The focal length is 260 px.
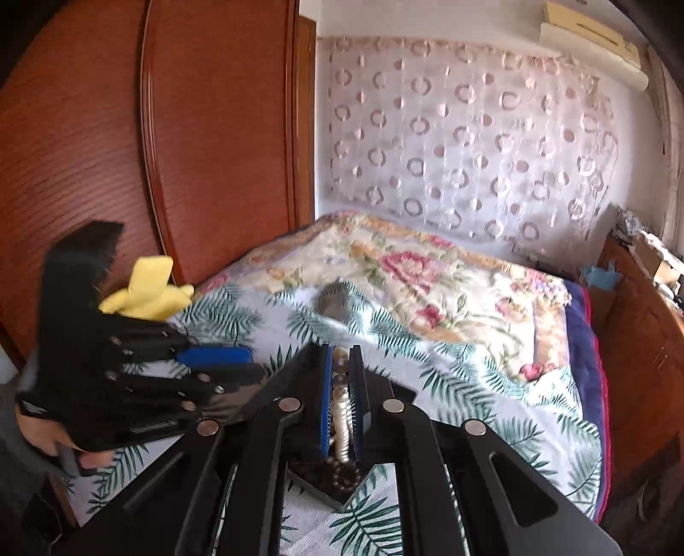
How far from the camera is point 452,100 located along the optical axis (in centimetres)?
137.8

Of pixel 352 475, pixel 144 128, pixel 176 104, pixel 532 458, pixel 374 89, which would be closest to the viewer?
pixel 352 475

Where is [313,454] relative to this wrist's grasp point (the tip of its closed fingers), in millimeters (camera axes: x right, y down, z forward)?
(-9, 14, -61)

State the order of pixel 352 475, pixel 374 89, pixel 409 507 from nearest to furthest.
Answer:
pixel 409 507 → pixel 352 475 → pixel 374 89

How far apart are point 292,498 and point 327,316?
1.946 ft

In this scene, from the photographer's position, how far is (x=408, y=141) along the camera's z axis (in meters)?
1.717

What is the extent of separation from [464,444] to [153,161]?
3.159 ft

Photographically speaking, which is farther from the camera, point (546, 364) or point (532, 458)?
point (546, 364)

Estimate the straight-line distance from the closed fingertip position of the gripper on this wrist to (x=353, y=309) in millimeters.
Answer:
623

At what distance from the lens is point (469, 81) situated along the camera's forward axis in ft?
4.033

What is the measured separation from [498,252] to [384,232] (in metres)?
1.093

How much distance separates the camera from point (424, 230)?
2.025 metres

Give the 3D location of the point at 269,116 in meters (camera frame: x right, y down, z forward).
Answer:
(-0.321, -0.781, 0.977)

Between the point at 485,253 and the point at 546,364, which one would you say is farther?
the point at 485,253

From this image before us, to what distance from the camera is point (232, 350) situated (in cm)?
18.7

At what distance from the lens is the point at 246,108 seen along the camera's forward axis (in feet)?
2.802

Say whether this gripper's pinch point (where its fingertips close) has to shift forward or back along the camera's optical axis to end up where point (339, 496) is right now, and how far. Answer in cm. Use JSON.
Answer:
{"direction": "forward", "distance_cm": 2.2}

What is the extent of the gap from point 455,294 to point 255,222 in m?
0.927

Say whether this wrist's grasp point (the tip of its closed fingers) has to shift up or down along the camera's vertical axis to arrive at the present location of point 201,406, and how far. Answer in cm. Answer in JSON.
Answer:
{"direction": "down", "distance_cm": 3.0}

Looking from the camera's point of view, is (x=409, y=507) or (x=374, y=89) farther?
(x=374, y=89)

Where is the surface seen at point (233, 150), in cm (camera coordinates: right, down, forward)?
(-43.5, -56.1, 90.1)

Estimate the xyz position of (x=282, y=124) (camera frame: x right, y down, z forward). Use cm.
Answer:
(-28.0, -78.8, 106.5)

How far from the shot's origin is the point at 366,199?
7.021ft

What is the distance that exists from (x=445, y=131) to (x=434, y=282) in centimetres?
127.0

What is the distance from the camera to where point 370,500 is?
0.618 ft

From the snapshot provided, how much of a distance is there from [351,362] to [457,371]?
553 millimetres

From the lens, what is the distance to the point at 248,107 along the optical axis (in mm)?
858
